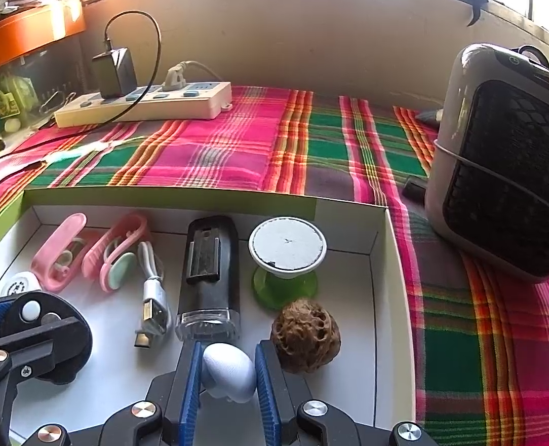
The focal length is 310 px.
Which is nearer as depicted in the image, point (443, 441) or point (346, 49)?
point (443, 441)

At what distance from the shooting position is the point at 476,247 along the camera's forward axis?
0.553 feet

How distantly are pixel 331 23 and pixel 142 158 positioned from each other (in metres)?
0.357

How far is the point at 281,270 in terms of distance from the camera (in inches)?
4.90

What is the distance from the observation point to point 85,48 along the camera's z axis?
18.22 inches

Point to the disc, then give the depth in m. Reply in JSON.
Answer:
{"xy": [83, 342], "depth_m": 0.112}

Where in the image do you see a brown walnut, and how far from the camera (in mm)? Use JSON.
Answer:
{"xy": [306, 336], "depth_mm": 108}

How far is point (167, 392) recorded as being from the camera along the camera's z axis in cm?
7.8

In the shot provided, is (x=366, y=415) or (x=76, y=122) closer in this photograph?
(x=366, y=415)

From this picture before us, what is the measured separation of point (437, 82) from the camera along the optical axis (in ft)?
1.344

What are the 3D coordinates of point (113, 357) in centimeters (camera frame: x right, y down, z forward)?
(-7.4, 6.1, 12.0)

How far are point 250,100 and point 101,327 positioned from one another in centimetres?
33.5

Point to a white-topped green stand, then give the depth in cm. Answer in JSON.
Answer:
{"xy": [285, 255], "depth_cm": 12.9}

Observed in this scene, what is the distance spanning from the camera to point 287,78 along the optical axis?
0.474 meters

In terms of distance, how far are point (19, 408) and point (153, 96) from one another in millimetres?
348

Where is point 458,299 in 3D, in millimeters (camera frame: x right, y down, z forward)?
(109, 39, 155)

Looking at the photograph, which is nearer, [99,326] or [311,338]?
[311,338]

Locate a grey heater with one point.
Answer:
(521,169)

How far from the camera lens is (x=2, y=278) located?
148mm

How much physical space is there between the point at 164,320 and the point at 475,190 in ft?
0.593

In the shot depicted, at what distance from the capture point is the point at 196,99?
1.049 feet
